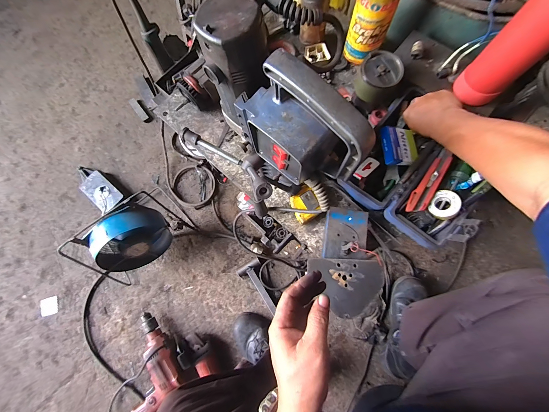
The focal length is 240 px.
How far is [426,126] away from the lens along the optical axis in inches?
18.06

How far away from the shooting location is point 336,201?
1.796 ft

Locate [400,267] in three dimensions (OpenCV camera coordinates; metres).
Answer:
(0.413, 0.201, 0.786)

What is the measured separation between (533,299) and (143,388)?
973 millimetres

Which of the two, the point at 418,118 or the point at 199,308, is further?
the point at 199,308

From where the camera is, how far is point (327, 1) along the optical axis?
53.6 cm

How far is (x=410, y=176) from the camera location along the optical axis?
46.6 cm

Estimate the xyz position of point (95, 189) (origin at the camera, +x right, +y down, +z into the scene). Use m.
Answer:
(-0.651, -0.060, 0.869)

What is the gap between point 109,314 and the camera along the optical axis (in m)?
0.82

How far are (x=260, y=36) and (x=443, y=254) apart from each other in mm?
831

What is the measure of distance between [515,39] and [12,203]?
152.1 cm

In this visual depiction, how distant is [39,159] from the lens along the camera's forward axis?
0.96 m

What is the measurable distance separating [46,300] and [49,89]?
88.1cm

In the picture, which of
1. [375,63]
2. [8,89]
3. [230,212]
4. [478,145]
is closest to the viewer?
[478,145]

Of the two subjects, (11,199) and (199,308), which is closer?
(199,308)

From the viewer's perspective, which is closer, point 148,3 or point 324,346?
point 324,346

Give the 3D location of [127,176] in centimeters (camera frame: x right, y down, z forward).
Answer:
(-57.0, -11.3, 93.2)

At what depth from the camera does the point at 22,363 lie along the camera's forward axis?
0.80m

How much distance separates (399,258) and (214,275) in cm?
62.1

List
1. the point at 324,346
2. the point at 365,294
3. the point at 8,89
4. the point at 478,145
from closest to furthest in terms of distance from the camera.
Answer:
the point at 324,346
the point at 478,145
the point at 365,294
the point at 8,89

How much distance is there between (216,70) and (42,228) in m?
1.02

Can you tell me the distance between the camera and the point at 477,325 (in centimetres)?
38.2

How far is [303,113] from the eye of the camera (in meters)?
0.30
